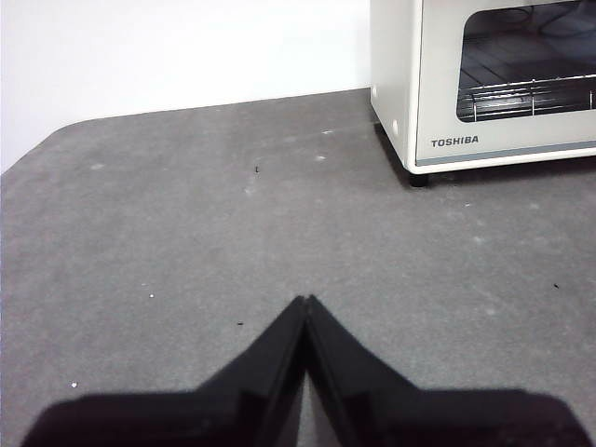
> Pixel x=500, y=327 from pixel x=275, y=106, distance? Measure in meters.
Approx. 0.504 m
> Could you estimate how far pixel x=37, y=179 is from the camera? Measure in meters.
Approx. 0.524 m
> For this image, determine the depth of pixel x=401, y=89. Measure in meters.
Approx. 0.378 m
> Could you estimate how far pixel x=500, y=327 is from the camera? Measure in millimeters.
Approx. 265 mm
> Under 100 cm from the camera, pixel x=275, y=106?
Yes
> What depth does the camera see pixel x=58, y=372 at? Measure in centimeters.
Approx. 27.0 cm
